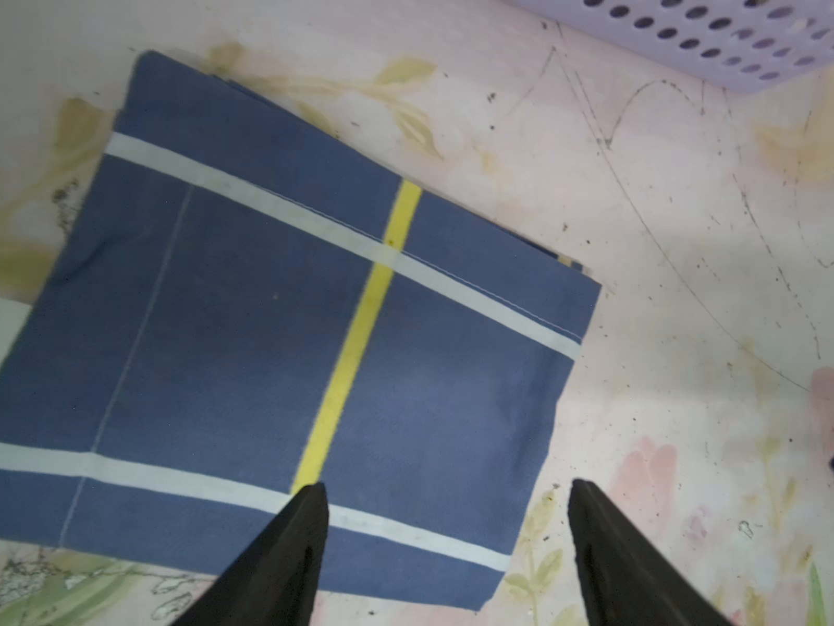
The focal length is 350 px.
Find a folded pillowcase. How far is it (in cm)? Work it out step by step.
Pixel: (258, 335)
Opposite edges: (46, 284), (526, 508)
Size in the image = √((526 - 46)² + (508 - 284)²) = 530 px
True size ≈ 21.7 cm
Distance from the camera = focal length × true size / size in the image = 350 × 21.7 / 530 = 14.3 cm
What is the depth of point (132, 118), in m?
0.13
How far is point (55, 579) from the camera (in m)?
0.13
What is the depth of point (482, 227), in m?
0.17
